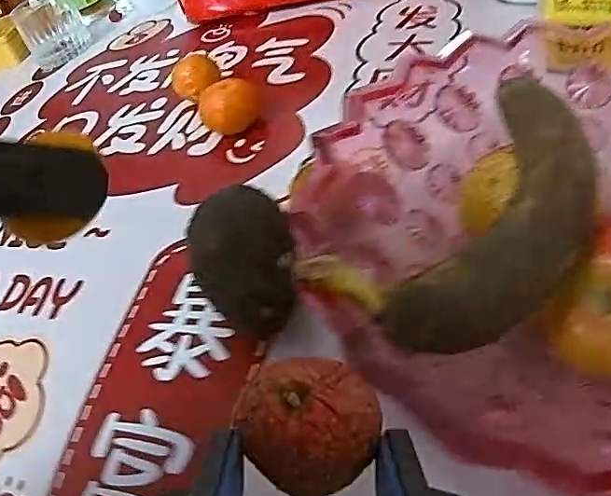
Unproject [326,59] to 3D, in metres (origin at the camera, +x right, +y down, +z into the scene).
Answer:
(0.017, -0.162, 0.470)

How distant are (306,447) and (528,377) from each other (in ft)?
0.460

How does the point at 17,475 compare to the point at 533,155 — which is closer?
the point at 533,155

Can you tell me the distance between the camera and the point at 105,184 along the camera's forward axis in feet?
0.484

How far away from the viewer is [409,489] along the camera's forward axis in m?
0.095

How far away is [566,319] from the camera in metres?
0.206

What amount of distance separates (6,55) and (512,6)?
650 mm

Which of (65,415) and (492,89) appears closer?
(65,415)

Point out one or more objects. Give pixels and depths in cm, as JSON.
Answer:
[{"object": "wrinkled red fruit", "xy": [309, 427], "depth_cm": 10.8}]

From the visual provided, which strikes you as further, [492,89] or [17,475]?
[492,89]

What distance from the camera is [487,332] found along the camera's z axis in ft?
0.607

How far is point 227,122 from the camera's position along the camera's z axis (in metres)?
0.405

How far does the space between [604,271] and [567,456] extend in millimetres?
79

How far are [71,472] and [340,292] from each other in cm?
17.5

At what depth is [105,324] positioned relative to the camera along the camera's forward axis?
323 mm

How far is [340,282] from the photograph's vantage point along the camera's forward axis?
0.204 metres

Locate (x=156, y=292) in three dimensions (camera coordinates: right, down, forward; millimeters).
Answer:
(-89, 26, 331)

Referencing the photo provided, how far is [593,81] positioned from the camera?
0.298m
